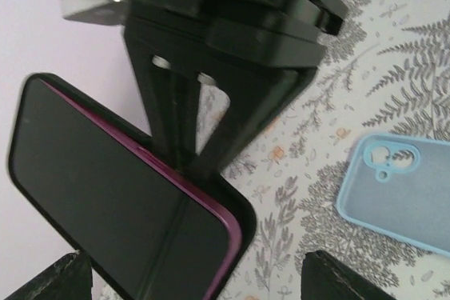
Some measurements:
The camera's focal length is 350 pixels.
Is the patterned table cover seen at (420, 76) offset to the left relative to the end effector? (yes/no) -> no
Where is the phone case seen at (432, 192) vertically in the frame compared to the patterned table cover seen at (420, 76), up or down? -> down
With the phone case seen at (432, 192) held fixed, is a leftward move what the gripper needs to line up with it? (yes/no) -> no
